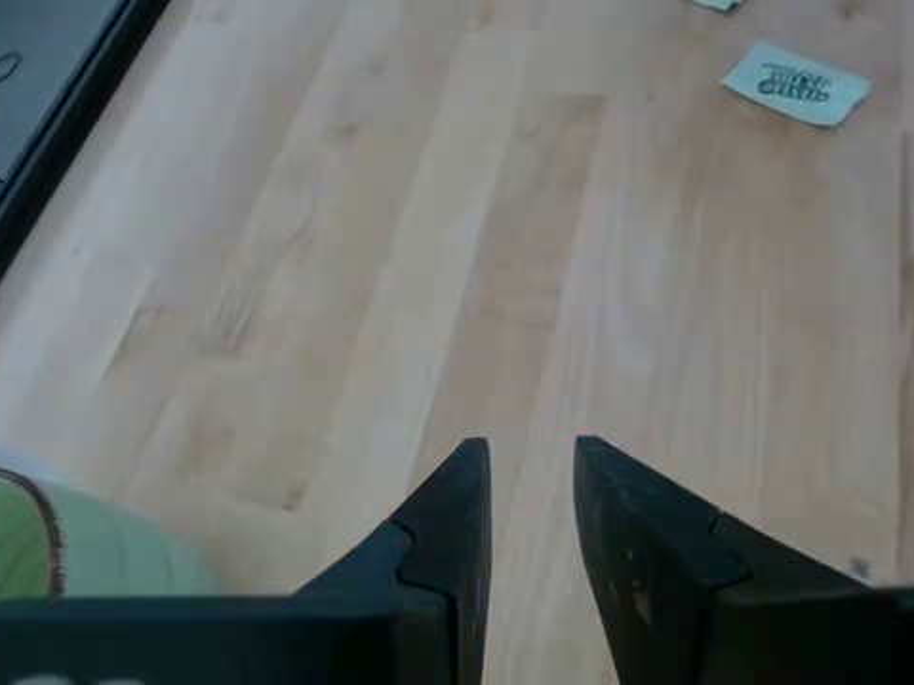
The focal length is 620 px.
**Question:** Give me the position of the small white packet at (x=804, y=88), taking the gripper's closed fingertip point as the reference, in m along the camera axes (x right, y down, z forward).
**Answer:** (0.157, -0.149, 0.195)

